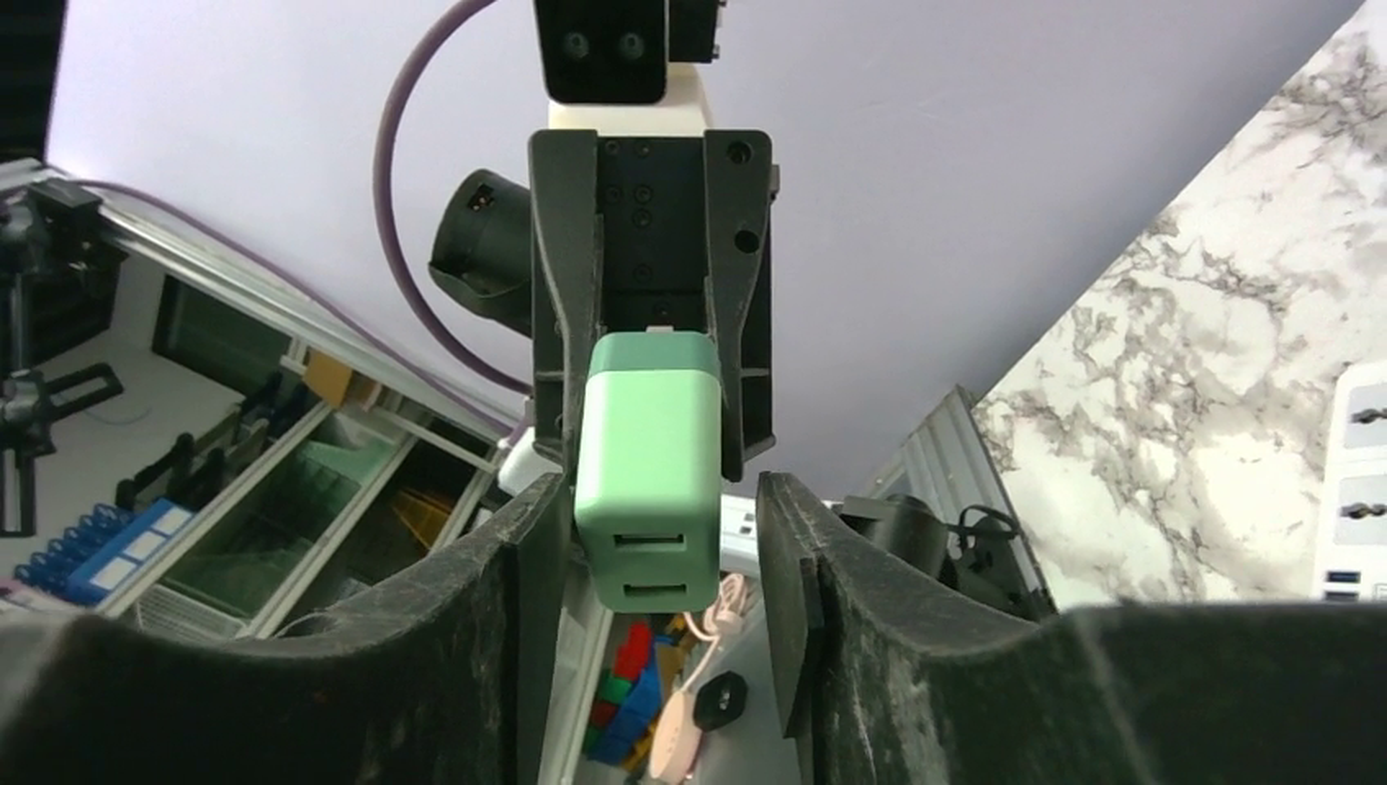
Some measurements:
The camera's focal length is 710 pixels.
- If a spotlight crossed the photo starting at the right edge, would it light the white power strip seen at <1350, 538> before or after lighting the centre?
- before
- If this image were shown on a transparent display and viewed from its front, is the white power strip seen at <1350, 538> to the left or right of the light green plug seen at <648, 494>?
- right
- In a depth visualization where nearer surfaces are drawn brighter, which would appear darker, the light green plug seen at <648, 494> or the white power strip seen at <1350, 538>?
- the white power strip
